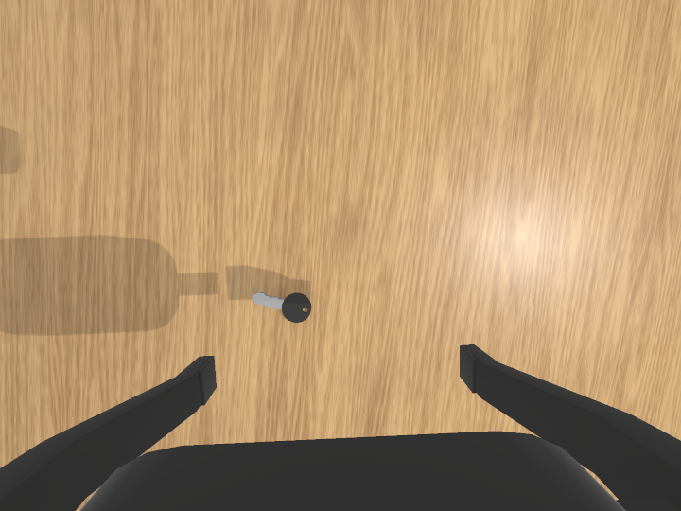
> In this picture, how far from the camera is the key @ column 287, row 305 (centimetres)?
27
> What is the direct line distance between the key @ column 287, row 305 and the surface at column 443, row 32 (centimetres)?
22
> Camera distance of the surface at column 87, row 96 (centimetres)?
25
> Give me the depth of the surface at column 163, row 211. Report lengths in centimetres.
26
